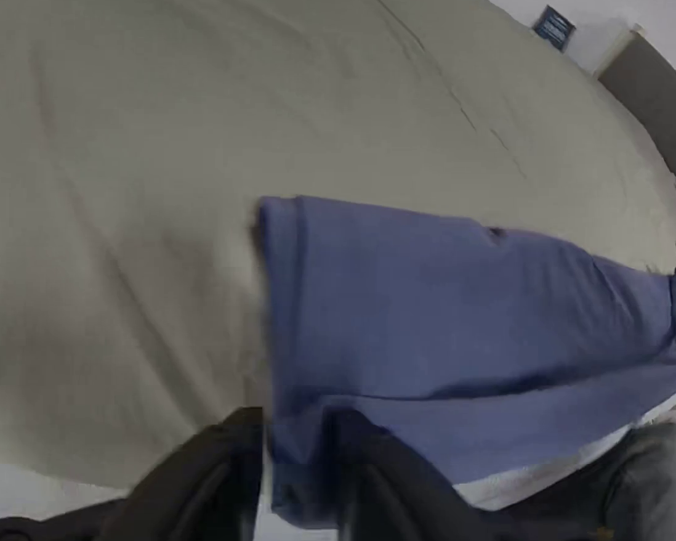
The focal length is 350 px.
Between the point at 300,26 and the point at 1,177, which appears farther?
the point at 300,26

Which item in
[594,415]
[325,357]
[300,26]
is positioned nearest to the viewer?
[325,357]

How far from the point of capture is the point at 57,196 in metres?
0.12

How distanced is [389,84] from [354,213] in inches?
6.13

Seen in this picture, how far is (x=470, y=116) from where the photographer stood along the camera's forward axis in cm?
29.9

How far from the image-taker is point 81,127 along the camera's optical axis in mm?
144

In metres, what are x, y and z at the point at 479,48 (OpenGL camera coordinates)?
(0.221, 0.330, -0.431)

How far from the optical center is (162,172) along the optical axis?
153 mm

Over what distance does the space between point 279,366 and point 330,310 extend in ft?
0.11

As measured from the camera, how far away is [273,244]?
159mm

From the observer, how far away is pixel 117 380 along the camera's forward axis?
111 mm

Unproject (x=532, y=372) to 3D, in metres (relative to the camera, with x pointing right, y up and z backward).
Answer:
(0.122, -0.062, -0.191)

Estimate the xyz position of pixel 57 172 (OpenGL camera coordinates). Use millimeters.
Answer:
(-136, 48, -129)

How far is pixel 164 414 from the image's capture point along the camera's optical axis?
11.4 cm

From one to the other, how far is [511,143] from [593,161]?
258 millimetres

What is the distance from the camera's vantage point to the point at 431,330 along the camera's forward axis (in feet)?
0.57

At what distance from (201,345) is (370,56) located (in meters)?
0.28

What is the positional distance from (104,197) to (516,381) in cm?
24.0

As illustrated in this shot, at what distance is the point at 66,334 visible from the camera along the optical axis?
0.11 m

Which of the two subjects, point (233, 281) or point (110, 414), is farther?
point (233, 281)

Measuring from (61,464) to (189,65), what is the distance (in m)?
0.24

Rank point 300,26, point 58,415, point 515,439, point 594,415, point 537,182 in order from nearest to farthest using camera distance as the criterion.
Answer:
point 58,415 → point 515,439 → point 594,415 → point 300,26 → point 537,182
